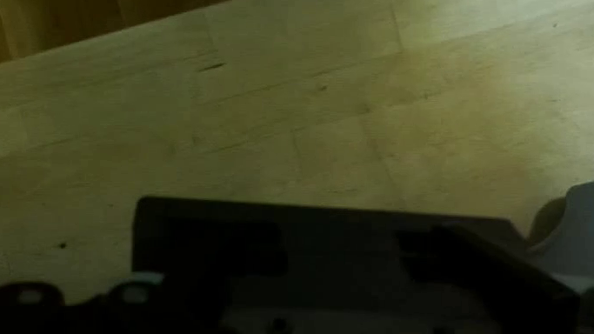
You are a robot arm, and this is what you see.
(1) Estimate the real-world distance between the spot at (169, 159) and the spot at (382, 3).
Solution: That's roughly 4.9 inches.
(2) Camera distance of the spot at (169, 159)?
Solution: About 12.1 inches.
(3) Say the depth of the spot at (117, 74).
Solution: 11.9 inches, roughly.
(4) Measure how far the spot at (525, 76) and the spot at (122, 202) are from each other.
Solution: About 7.9 inches, straight-line.
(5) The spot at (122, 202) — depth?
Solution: I'd say 12.2 inches.
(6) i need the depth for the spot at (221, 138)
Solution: 12.2 inches from the camera.
